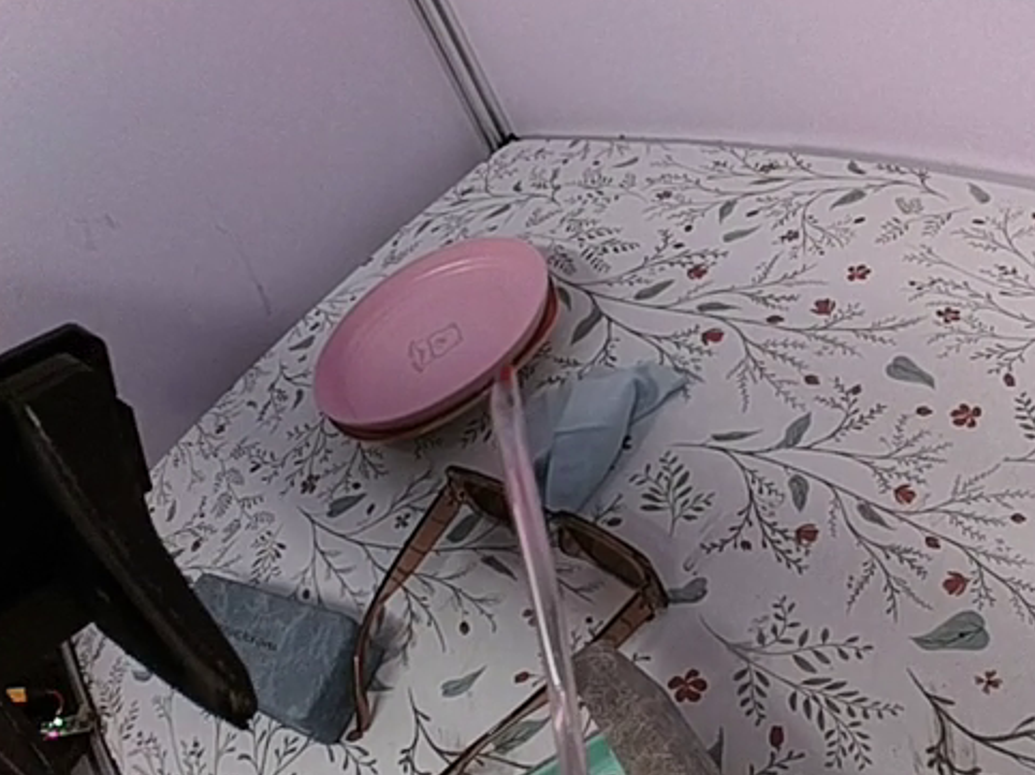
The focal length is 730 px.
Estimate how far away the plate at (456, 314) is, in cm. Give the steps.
Physical span ≈ 19.4 cm
Opposite edges: (321, 408), (542, 261)
Apparent span = √((542 - 321)² + (408 - 261)²) = 265 px
Distance = focal length · physical span / apparent span = 730 · 19.4 / 265 = 53.4 cm
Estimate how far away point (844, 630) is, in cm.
30.2
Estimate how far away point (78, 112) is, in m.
0.536
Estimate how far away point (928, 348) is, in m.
0.385
